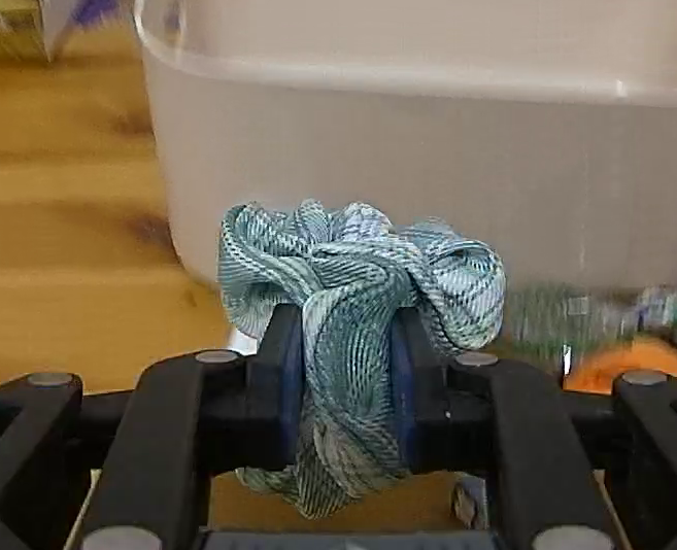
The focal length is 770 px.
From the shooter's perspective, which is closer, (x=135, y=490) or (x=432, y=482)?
(x=135, y=490)

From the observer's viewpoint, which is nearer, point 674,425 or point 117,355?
point 674,425

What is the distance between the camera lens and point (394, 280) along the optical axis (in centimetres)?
15.7

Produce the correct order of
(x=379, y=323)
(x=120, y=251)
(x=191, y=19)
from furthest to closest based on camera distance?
(x=191, y=19)
(x=120, y=251)
(x=379, y=323)

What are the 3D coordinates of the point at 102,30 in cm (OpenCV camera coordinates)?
(-16.1, -16.1, 48.6)

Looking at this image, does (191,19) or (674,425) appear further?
(191,19)

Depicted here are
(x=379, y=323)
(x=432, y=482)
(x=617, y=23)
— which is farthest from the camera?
(x=617, y=23)

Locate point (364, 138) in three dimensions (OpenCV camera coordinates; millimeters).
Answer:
(9, -45, 253)

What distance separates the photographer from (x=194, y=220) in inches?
11.62

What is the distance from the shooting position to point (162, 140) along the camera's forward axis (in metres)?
0.274

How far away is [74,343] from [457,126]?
17.7 centimetres

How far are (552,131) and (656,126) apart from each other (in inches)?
1.57

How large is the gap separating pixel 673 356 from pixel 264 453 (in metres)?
0.226

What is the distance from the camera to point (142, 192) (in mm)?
375

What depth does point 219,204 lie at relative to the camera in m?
0.282

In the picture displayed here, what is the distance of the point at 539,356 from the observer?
0.919ft

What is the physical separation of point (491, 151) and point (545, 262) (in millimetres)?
67

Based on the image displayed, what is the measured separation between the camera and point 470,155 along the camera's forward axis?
258 millimetres

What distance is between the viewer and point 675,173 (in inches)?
10.65

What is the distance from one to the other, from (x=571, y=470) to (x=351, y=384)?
2.94 inches

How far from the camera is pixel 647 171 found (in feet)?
0.879

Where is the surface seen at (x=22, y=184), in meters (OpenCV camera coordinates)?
(-0.162, -0.042, 0.370)

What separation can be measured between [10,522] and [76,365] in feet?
0.781
